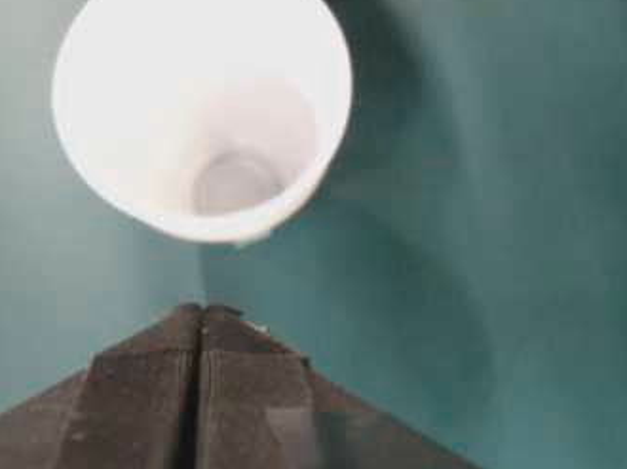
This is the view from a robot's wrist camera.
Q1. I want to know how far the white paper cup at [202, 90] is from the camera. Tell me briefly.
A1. Close to 372mm.

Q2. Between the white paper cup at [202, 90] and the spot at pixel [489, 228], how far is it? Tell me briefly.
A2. Looks like 98mm.

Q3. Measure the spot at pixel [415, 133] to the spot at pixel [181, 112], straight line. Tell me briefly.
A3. Roughly 73mm in a straight line.

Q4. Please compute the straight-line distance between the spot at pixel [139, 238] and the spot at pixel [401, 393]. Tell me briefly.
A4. Straight line: 96mm.

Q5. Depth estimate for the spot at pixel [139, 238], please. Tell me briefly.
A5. Roughly 374mm from the viewpoint.

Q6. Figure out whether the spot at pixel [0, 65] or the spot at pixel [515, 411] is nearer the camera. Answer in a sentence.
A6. The spot at pixel [515, 411] is the nearer one.

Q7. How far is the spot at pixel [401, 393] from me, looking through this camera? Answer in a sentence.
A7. It's roughly 351mm from the lens.

